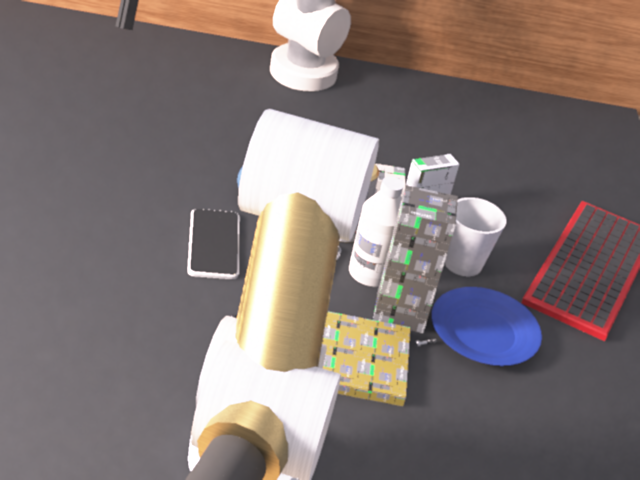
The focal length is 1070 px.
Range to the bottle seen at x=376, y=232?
approximately 1.50 m
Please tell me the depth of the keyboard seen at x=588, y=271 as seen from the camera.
approximately 1.65 m
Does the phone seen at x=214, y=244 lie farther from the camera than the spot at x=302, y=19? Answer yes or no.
no
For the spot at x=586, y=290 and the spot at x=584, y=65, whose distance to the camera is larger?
the spot at x=584, y=65
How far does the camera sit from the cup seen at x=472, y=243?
approximately 1.56 m
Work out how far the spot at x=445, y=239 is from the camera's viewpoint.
approximately 1.40 m
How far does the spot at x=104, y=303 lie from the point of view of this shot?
approximately 1.45 m
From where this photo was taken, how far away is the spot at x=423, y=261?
approximately 1.42 m
